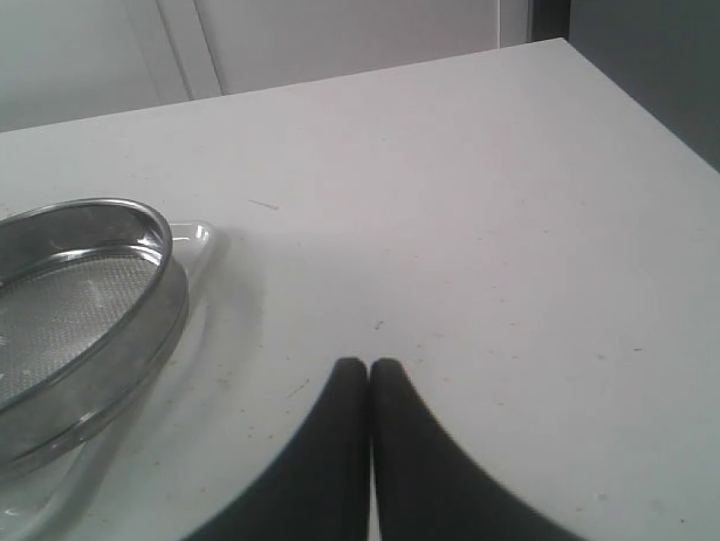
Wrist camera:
Prompt: Distance of the spot at pixel column 496, row 25 from the lens in centimeters? Answer in JSON.
Response: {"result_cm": 98.8}

Prompt: Say how much deeper the spot at pixel column 41, row 250 sits than the spot at pixel column 677, row 355. (Unit: centimeters) Answer in JSON.
Response: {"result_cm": 12.8}

Prompt: The spot at pixel column 150, row 490 is less than 21 centimeters from camera, true? Answer in JSON.
Response: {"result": false}

Prompt: Compared with the spot at pixel column 650, row 38, is the spot at pixel column 271, row 274 farther from the camera? Answer in JSON.
Response: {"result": false}

Prompt: Please give distance of the spot at pixel column 220, row 288 from the spot at pixel column 271, row 274. (Unit: centimeters) Answer in JSON.
Response: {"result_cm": 3.6}

Prompt: Estimate depth: the spot at pixel column 220, row 288. (Unit: centimeters) Answer in JSON.
Response: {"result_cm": 40.8}

